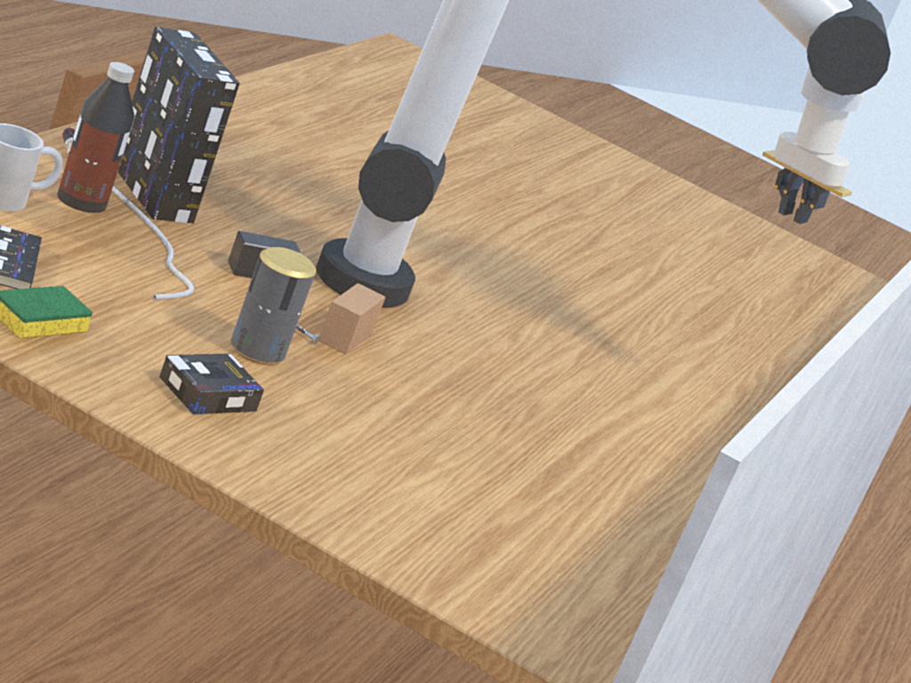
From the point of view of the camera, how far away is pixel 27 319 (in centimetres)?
225.0

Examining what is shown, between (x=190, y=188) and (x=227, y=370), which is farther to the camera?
(x=190, y=188)

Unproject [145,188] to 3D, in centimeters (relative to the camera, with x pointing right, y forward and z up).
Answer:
(-39.3, 266.9, 19.3)

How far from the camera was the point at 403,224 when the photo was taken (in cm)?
263.0

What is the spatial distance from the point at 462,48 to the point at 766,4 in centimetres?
36.3

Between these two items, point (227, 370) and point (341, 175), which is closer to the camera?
point (227, 370)

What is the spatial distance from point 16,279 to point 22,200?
0.209 meters

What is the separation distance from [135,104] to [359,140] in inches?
20.70

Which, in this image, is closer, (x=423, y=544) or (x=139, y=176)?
(x=423, y=544)

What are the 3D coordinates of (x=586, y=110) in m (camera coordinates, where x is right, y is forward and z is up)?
(0.413, 6.624, 0.726)

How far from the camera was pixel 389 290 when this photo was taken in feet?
8.667

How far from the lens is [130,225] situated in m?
2.611

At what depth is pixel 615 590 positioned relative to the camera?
222.7 cm

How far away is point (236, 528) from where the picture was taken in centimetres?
372.2

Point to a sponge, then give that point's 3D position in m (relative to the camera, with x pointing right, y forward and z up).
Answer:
[43,311], at (-0.445, 2.275, 0.032)

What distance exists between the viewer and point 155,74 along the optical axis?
2.665m

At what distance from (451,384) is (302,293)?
25.2 centimetres

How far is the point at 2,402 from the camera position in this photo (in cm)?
382.4
